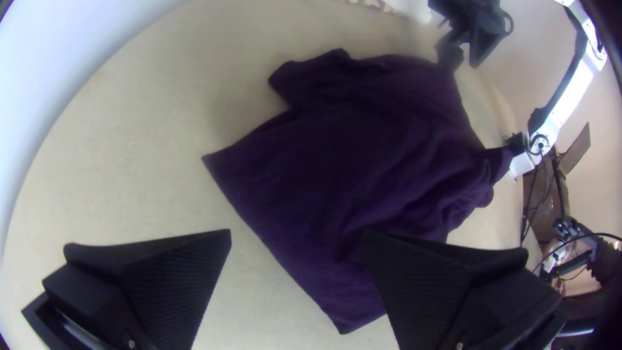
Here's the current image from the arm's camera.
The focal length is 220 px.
<question>In this picture, how far from the camera is pixel x=300, y=46, in centimetres? A rough figure will do.</question>
<answer>The depth is 25 centimetres.</answer>
<question>Depth of pixel x=191, y=105 from the viewer, in centimetres? A rough figure will do.</question>
<answer>Depth: 20 centimetres.</answer>
<question>Please tell me the depth of pixel x=289, y=108 as seen from the camera. (in centimetres) A rough figure will do.</question>
<answer>Depth: 22 centimetres.</answer>
<question>Please identify which of pixel x=326, y=32 and pixel x=314, y=87 is nearest the camera.</question>
<answer>That's pixel x=314, y=87.</answer>
<question>Depth reading at pixel x=320, y=102, in centimetres? A rough figure will do.</question>
<answer>It's roughly 18 centimetres from the lens.</answer>
<question>Compute the depth of pixel x=311, y=146 in camera coordinates. (in centimetres) A rough figure will do.</question>
<answer>Pixel x=311, y=146 sits about 15 centimetres away.</answer>
